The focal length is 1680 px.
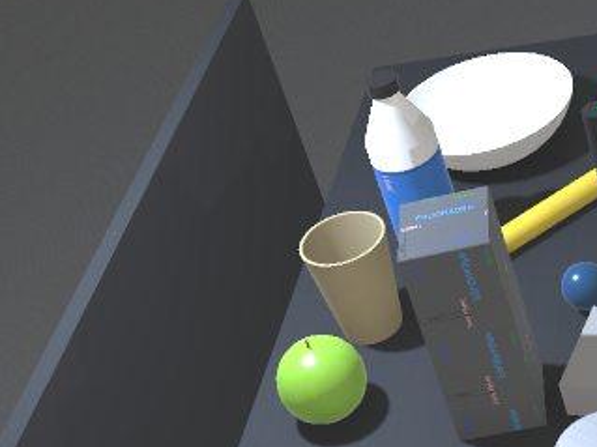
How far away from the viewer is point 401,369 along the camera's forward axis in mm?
1485

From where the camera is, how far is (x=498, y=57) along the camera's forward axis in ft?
5.822

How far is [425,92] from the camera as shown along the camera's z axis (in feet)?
5.821

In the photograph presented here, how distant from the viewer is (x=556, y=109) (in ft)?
5.621

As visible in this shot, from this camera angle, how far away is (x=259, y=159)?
6.288ft

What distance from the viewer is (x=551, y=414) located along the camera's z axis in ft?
4.518
